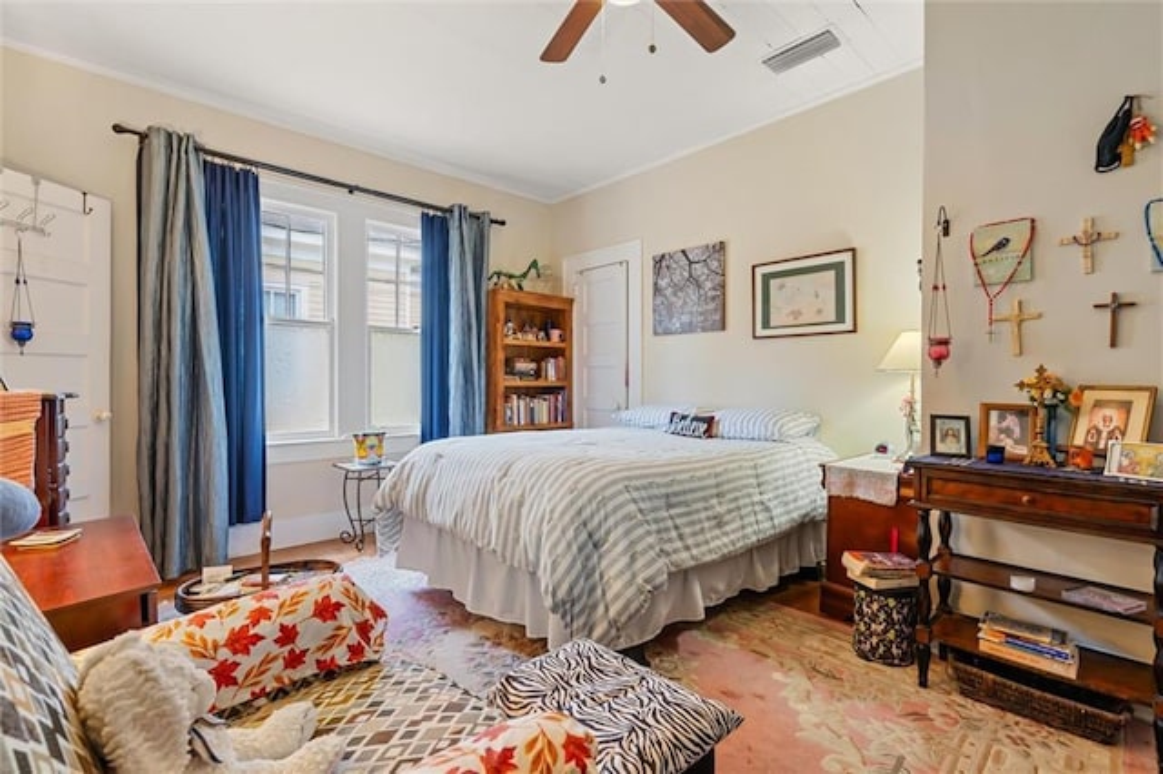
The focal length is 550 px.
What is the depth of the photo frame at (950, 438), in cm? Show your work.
Opposite edges: (950, 414), (950, 457)
Physical size ~ 17.0 cm
Size in the image = 457 - 414 = 43 px
Depth = focal length * physical size / size in the image = 550 * 17.0 / 43 = 217.4 cm
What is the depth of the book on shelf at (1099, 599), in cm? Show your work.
Opposite edges: (1062, 591), (1145, 611)
Physical size ~ 27.4 cm
Size in the image = sqrt((1145 - 1062)**2 + (611 - 591)**2) = 85 px
Depth = focal length * physical size / size in the image = 550 * 27.4 / 85 = 177.3 cm
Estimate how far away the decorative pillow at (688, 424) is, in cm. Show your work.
Opposite edges: (668, 423), (715, 426)
Physical size ~ 31.1 cm
Size in the image = sqrt((715 - 668)**2 + (426 - 423)**2) = 47 px
Depth = focal length * physical size / size in the image = 550 * 31.1 / 47 = 363.9 cm
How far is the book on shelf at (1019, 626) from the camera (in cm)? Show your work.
Opposite edges: (981, 619), (1069, 641)
Physical size ~ 31.7 cm
Size in the image = sqrt((1069 - 981)**2 + (641 - 619)**2) = 91 px
Depth = focal length * physical size / size in the image = 550 * 31.7 / 91 = 191.6 cm
